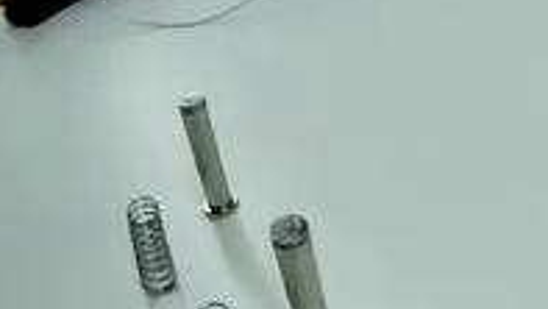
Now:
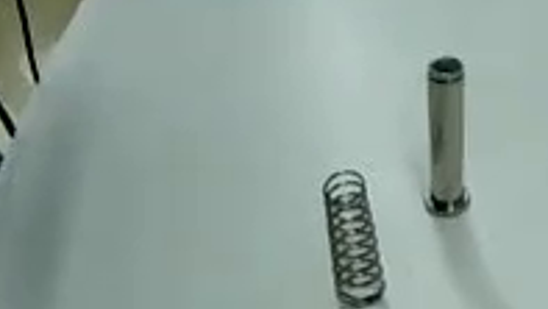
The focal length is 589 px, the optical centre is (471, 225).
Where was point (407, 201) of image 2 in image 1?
[192, 214]
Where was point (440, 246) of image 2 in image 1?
[218, 240]
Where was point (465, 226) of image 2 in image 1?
[237, 223]
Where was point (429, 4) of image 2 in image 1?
[216, 57]
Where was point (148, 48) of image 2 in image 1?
out of view
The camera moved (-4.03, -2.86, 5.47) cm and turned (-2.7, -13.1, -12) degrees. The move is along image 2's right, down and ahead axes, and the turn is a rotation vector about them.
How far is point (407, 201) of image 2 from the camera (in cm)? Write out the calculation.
Match in image 1: (192, 214)
Lens distortion: too large to triangulate
Estimated depth: about 21.7 cm
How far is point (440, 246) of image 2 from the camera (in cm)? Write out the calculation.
Match in image 1: (218, 240)
Lens distortion: too large to triangulate
Estimated depth: about 20.1 cm
